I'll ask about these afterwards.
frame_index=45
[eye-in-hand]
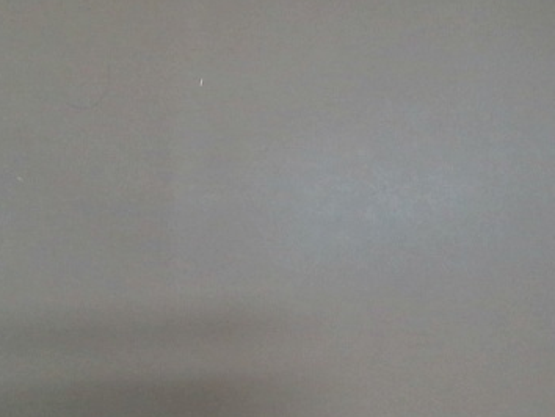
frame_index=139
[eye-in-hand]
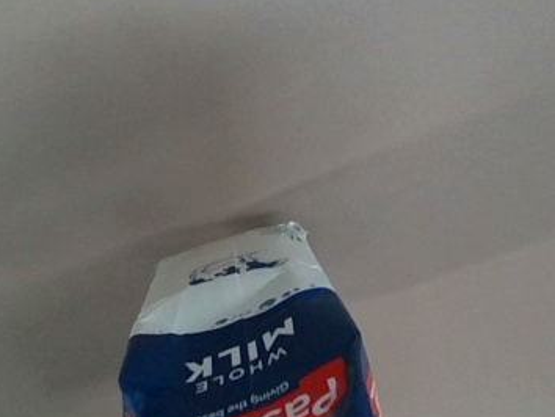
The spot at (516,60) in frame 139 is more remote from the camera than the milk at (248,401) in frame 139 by 186 mm.
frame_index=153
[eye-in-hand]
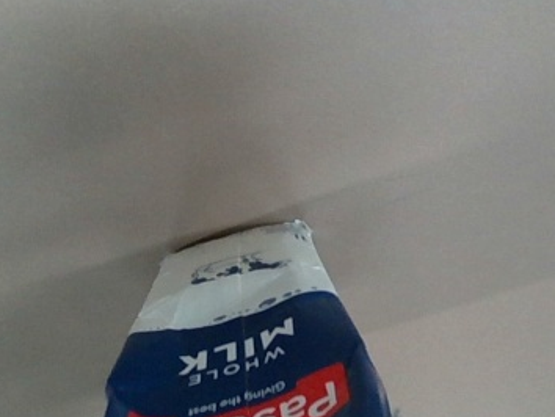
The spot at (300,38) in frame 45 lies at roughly 613 mm from the camera.
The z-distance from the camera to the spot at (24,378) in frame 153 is 316 mm.
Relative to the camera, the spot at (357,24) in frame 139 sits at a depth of 307 mm.
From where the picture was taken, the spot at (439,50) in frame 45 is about 608 mm away.
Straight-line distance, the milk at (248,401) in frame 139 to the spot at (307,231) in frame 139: 213 mm.
